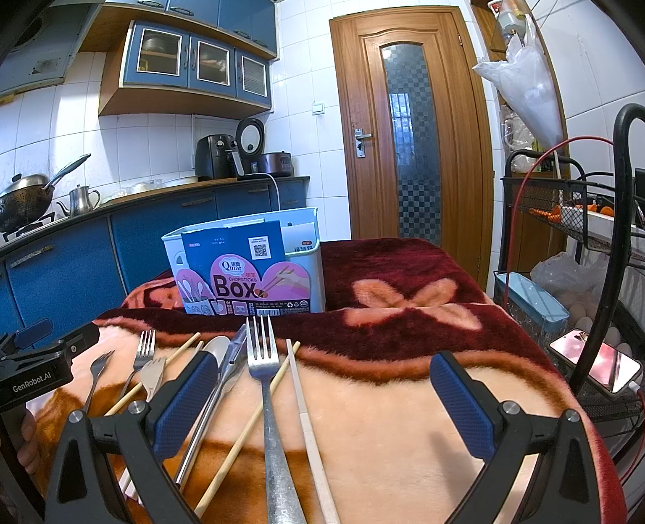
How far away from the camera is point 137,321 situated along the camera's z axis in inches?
11.00

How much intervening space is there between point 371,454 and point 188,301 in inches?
10.84

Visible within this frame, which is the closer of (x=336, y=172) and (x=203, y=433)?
(x=203, y=433)

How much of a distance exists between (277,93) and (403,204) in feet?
3.748

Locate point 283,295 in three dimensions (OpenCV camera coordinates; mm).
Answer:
(-42, 36, 273)

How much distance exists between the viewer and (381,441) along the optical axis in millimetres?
116

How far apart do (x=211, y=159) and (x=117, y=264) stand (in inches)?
29.94

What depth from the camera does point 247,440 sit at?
123 mm

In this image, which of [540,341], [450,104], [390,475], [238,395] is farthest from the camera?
[450,104]

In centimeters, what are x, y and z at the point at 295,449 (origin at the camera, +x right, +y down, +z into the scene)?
(-1.5, 10.5, 11.6)

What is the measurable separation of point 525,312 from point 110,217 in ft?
3.390

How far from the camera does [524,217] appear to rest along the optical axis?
762 mm

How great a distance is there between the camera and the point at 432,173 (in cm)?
129.5

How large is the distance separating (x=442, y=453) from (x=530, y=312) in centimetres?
36.1

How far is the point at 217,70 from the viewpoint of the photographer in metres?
1.046

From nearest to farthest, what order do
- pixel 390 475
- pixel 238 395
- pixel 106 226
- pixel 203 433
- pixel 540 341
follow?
1. pixel 390 475
2. pixel 203 433
3. pixel 238 395
4. pixel 540 341
5. pixel 106 226

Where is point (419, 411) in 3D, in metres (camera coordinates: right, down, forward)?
(0.061, 0.093, 0.134)

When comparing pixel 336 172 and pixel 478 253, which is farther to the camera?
pixel 336 172

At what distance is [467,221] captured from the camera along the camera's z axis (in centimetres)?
128.3

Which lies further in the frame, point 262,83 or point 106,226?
point 262,83

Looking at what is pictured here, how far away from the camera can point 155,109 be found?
99.3cm

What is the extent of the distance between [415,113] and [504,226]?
108.5 centimetres

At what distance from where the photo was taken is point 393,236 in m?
1.492
